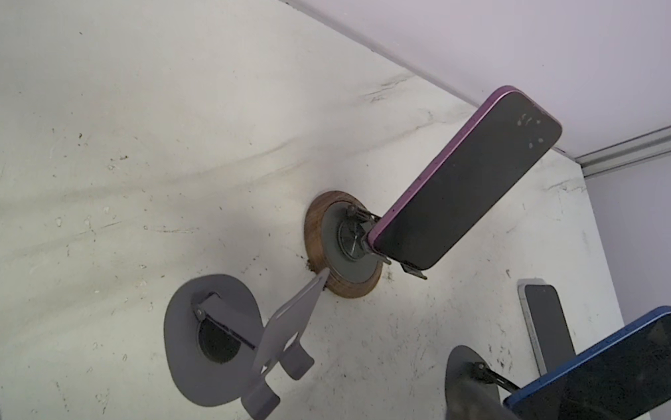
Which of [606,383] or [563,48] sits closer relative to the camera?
[606,383]

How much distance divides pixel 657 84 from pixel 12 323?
83.4 cm

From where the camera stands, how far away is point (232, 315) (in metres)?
0.317

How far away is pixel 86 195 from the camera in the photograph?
0.929ft

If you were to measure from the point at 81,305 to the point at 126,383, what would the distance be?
54 mm

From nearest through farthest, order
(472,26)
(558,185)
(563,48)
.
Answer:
(472,26) < (563,48) < (558,185)

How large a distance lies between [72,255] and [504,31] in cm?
56.1

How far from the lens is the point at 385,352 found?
445mm

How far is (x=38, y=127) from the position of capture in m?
0.269

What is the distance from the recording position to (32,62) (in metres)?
0.274

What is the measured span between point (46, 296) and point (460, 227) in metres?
0.308

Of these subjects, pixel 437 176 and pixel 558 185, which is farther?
pixel 558 185

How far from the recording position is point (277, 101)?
0.434 m

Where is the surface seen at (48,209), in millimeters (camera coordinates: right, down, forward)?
(-188, 1, 263)

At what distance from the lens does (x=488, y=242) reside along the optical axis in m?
0.619

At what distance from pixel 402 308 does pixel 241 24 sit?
306mm

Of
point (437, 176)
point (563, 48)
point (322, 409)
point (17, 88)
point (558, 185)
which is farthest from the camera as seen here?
point (558, 185)

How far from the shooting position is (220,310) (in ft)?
1.068

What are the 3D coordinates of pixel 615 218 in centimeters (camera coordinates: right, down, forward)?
(46.0, 0.5, 90.8)

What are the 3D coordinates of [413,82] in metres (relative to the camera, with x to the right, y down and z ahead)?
(0.096, -0.157, 0.609)

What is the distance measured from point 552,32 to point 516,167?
0.336 metres

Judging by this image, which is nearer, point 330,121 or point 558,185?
point 330,121

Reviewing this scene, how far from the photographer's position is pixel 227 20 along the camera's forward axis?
416mm
